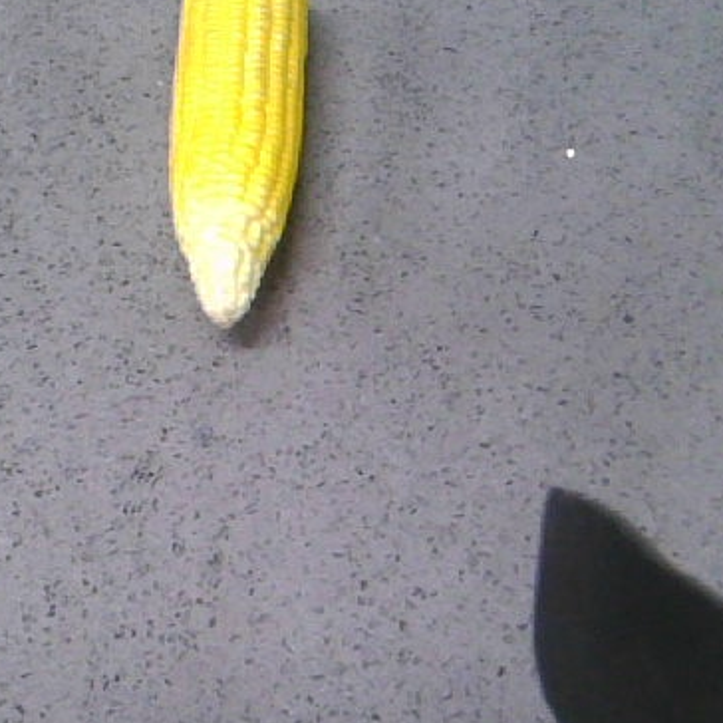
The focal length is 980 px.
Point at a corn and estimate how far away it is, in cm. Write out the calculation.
Pixel: (243, 20)
Edges: (171, 122), (300, 130)
Apparent size = √((300 − 171)² + (130 − 122)²) = 129 px
Actual size ≈ 4.5 cm
Distance = focal length × actual size ÷ apparent size = 980 × 4.5 ÷ 129 = 34.2 cm
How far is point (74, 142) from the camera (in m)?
0.387
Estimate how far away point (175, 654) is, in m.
0.261
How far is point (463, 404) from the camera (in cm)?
30.8
